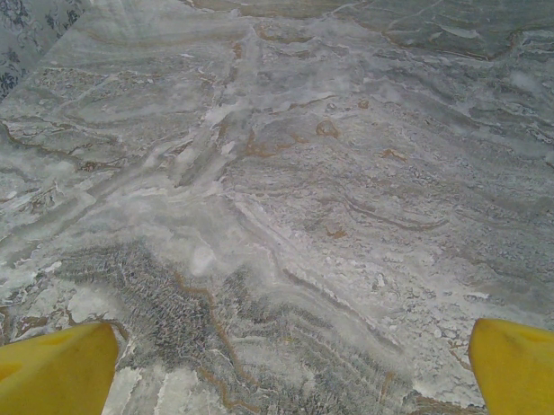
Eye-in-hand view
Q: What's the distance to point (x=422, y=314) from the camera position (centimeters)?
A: I'd say 14.4 centimeters.
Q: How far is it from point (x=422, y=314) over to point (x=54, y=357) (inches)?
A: Approximately 5.1 inches.
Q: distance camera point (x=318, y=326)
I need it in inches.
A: 5.7 inches from the camera.
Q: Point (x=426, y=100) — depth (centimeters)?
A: It's 22.7 centimeters away.
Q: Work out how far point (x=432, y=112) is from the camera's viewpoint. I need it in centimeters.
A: Around 21.8 centimeters.
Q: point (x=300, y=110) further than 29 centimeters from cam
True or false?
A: false
